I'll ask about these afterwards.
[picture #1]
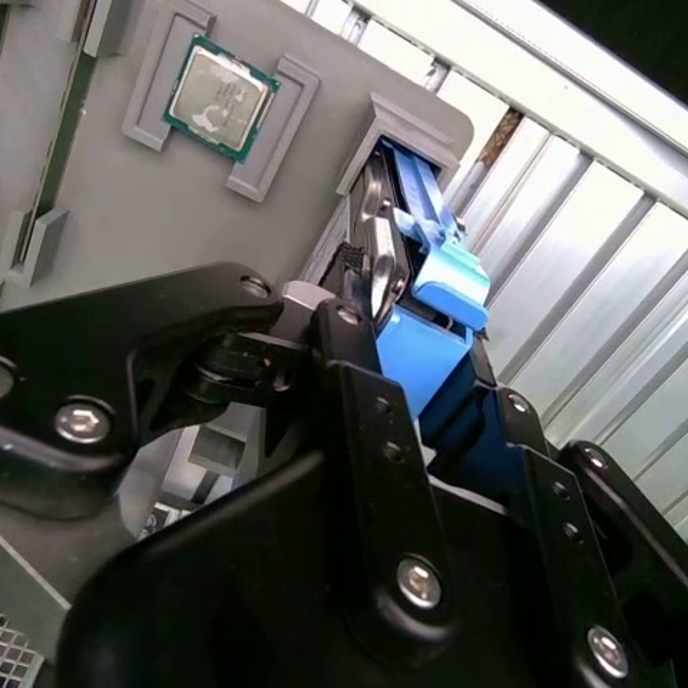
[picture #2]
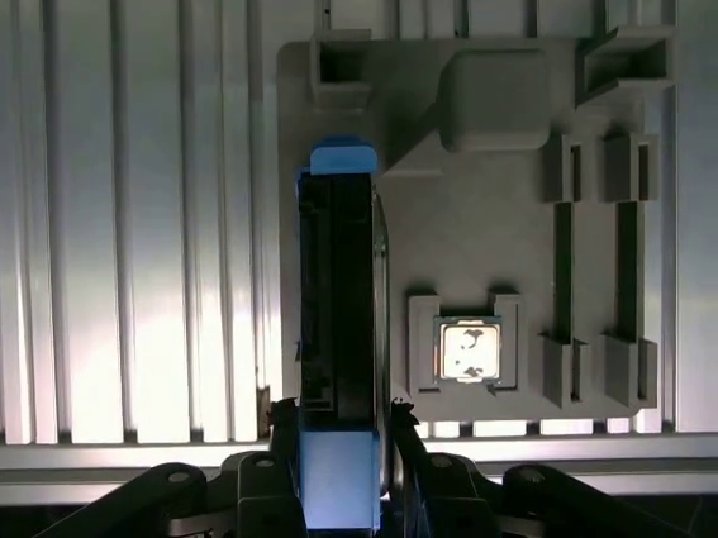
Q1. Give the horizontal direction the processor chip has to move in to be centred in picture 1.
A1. right

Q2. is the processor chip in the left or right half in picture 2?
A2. right

